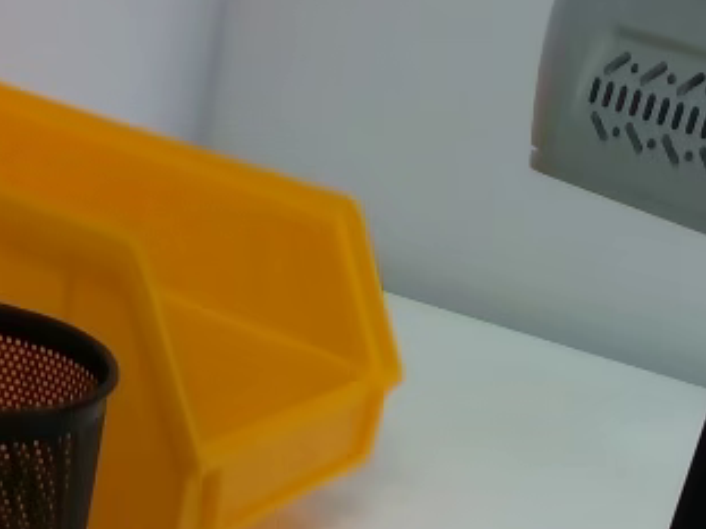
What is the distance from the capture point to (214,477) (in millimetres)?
419

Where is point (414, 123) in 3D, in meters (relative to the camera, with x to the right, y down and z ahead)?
(0.038, -0.088, 0.871)

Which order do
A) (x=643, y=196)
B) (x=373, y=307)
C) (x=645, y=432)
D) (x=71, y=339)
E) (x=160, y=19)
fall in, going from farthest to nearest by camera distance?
(x=160, y=19), (x=645, y=432), (x=373, y=307), (x=71, y=339), (x=643, y=196)

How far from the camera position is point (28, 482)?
1.053ft

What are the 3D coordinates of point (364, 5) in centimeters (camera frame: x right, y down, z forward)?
(0.7, -16.0, 86.9)

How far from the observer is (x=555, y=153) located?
0.283m

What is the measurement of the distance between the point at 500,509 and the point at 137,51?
362 millimetres

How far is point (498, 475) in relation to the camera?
61.0cm

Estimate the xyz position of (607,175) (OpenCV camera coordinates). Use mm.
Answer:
(50, -18, 275)

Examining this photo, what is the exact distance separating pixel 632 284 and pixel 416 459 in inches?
11.10

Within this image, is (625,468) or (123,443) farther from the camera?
(625,468)

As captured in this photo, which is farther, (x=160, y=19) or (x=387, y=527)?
(x=160, y=19)

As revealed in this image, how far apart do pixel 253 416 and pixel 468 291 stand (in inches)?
14.08

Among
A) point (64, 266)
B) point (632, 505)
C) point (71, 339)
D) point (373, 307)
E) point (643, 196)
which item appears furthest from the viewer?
point (632, 505)

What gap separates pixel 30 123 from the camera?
57.9 centimetres

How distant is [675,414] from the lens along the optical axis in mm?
744

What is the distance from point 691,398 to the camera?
2.564 feet

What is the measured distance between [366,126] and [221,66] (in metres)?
0.105

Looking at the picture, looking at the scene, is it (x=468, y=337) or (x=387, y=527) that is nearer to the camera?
(x=387, y=527)

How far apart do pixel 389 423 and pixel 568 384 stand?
152mm

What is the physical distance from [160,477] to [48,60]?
335mm

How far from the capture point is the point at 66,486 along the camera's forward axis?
1.088 feet

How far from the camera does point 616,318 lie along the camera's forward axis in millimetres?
846
